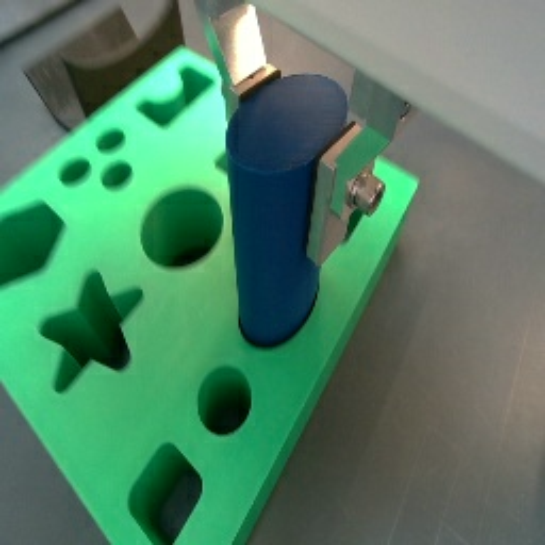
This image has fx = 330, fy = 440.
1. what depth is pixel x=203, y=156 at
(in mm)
Its depth is about 239 millimetres.
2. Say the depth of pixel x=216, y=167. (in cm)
The depth is 23.9 centimetres.
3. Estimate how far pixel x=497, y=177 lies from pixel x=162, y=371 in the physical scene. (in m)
Just about 0.308 metres.
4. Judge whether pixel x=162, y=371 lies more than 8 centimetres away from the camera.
Yes
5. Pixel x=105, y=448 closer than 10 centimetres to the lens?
No
